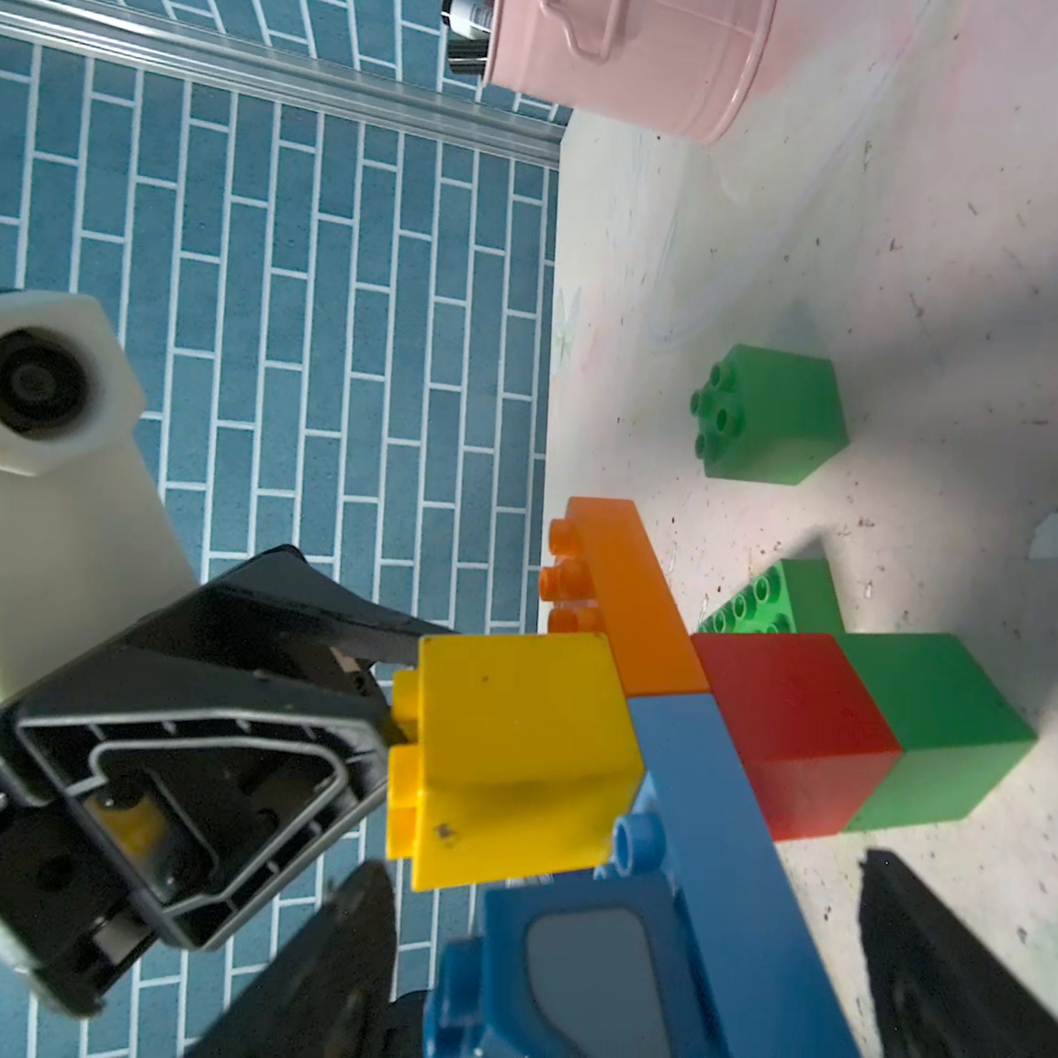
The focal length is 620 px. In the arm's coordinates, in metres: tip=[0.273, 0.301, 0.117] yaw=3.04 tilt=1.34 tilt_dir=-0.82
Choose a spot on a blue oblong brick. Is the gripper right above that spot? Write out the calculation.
Blue oblong brick: at (703, 814)
Spot straight below the gripper: (644, 879)
Error right in the picture ≈ -0.002 m
Error up in the picture ≈ 0.008 m
Picture right, in the arm's axes = (cos(yaw), sin(yaw)) = (cos(3.04), sin(3.04)) = (-0.995, 0.101)
Picture up, in the arm's axes = (-sin(yaw), cos(yaw)) = (-0.101, -0.995)
Move = error right × picture right + error up × picture up = -0.002 × (-0.995, 0.101) + 0.008 × (-0.101, -0.995) = (0.001, -0.008) m
New position = tip + move = (0.273, 0.301) + (0.001, -0.008) = (0.274, 0.293) m
Length of the move = √(0.001² + (-0.008)²) = 0.008 m
Lined up (within 0.02 m)? 0.008 < 0.02, so yes
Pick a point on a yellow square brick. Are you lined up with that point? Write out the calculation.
Yellow square brick: at (511, 747)
Spot straight below the gripper: (644, 879)
Error right in the picture ≈ -0.014 m
Error up in the picture ≈ 0.017 m
Picture right, in the arm's axes = (cos(yaw), sin(yaw)) = (cos(3.04), sin(3.04)) = (-0.995, 0.101)
Picture up, in the arm's axes = (-sin(yaw), cos(yaw)) = (-0.101, -0.995)
Move = error right × picture right + error up × picture up = -0.014 × (-0.995, 0.101) + 0.017 × (-0.101, -0.995) = (0.012, -0.018) m
New position = tip + move = (0.273, 0.301) + (0.012, -0.018) = (0.285, 0.283) m
Length of the move = √(0.012² + (-0.018)²) = 0.022 m
Lined up (within 0.02 m)? 0.022 ≥ 0.02, so no
